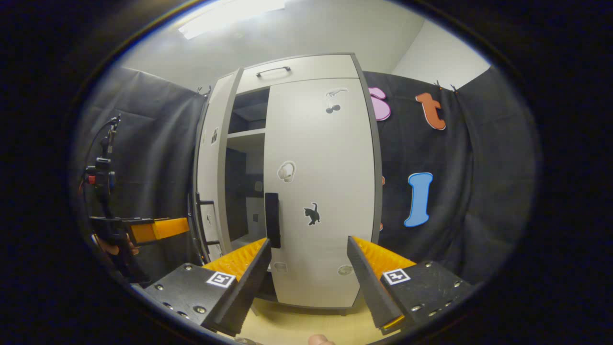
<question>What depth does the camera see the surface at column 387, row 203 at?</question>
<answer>Its depth is about 63.3 centimetres.</answer>
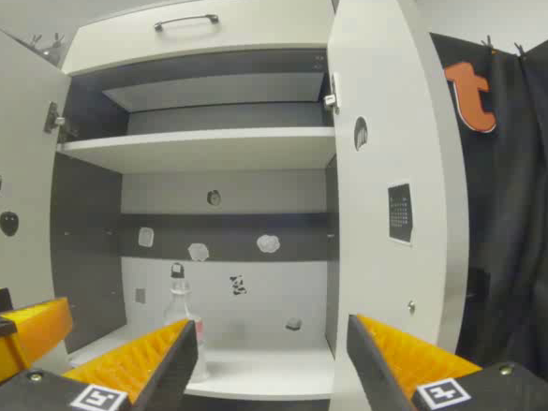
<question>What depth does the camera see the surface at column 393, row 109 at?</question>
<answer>Its depth is about 19.6 centimetres.</answer>
